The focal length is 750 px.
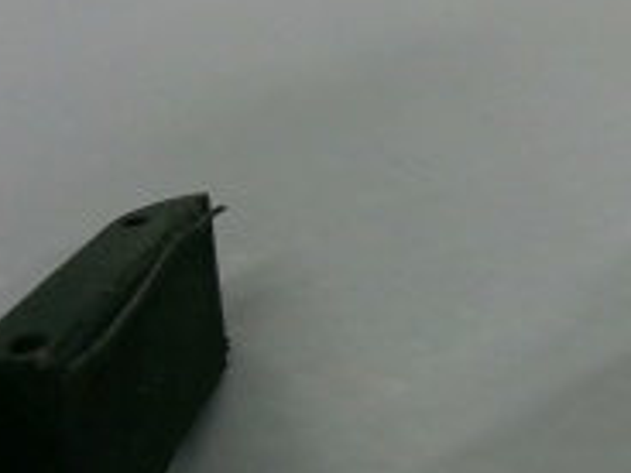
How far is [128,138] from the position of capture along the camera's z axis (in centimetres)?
12.3

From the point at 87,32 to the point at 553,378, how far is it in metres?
0.095

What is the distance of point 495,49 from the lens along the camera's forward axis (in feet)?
0.416

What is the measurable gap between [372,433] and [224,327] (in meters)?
0.025

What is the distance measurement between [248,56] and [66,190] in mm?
36

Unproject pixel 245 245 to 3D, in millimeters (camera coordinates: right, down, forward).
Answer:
(-10, 1, 114)

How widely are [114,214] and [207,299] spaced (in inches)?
1.44

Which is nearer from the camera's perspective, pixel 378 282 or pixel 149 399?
pixel 149 399

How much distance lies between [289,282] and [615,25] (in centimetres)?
7.6

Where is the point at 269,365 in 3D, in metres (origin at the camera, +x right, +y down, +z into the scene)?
(-0.006, 0.017, 0.106)

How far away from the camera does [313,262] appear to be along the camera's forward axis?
11.2 cm

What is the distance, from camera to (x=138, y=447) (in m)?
0.074

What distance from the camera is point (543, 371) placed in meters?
0.102

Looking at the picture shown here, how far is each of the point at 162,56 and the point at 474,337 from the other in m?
0.070

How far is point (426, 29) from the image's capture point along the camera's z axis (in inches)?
5.10

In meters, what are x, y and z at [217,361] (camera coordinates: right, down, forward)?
(-0.012, 0.016, 0.104)

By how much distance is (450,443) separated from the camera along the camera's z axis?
0.325 feet

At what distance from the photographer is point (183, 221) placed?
0.274 ft

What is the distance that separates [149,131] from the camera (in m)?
0.124

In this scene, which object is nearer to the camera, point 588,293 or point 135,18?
point 588,293

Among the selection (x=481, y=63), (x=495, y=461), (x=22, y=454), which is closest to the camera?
(x=22, y=454)

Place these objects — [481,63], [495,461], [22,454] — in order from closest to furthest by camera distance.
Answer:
1. [22,454]
2. [495,461]
3. [481,63]

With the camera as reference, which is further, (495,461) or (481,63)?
(481,63)
